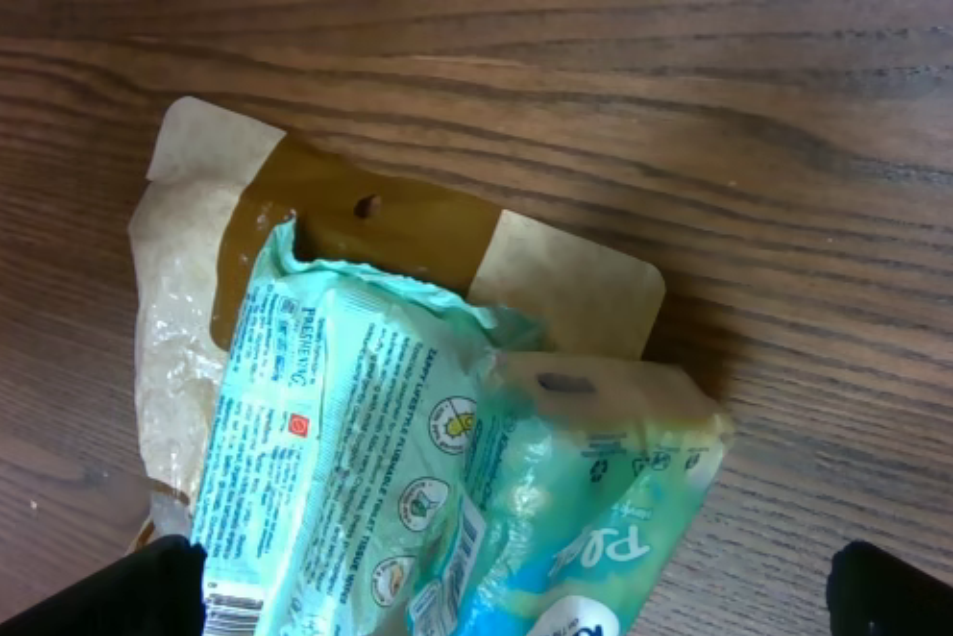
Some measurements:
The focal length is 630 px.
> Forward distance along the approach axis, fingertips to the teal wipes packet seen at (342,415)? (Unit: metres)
0.050 metres.
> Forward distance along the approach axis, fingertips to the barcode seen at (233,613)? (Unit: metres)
0.039 metres.
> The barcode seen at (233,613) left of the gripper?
Yes.
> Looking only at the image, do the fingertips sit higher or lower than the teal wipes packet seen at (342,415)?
Lower.
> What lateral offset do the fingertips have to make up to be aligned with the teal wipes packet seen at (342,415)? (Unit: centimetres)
4.3 centimetres left.
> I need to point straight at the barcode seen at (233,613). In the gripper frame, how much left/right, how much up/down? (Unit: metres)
0.074 metres left / 0.054 metres down.
